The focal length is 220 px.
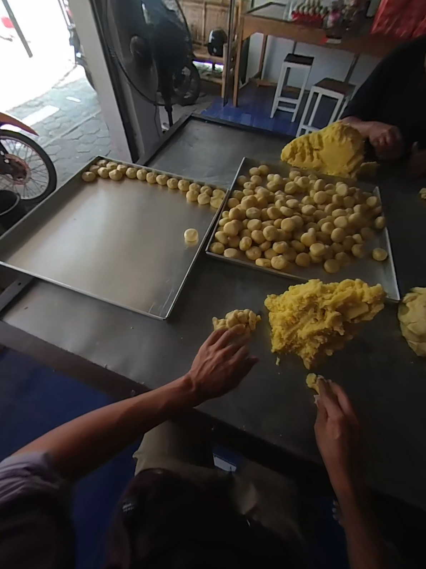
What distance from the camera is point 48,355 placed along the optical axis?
0.459 metres

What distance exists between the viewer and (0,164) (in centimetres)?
163.8

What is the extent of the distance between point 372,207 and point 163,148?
825mm

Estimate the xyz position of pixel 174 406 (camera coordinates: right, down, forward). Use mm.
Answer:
(-61, 196, 350)

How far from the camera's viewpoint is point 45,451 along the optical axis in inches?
10.25

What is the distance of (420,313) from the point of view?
50.0cm

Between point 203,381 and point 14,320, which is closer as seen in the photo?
point 203,381

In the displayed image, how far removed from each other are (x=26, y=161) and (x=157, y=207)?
5.399 ft

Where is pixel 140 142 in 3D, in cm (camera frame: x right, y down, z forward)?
(-50.9, -99.9, 153.3)

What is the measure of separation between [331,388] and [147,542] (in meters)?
0.426

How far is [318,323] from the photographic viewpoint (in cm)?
43.2

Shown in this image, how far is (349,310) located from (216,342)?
25.0cm

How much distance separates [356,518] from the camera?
0.315 m

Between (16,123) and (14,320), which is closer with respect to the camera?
(14,320)

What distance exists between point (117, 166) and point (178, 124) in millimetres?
443

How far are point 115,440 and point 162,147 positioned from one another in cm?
101.1

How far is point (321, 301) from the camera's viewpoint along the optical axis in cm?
41.4

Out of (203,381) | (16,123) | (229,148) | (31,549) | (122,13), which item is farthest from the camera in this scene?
(16,123)

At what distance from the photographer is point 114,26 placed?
1079 millimetres

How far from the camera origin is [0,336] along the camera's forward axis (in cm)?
47.5

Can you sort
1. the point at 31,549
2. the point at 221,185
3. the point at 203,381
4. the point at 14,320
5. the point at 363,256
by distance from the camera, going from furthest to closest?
1. the point at 221,185
2. the point at 363,256
3. the point at 14,320
4. the point at 203,381
5. the point at 31,549

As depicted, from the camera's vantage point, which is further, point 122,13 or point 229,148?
point 122,13

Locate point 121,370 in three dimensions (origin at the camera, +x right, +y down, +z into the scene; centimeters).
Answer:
(-19.1, 18.0, 45.5)
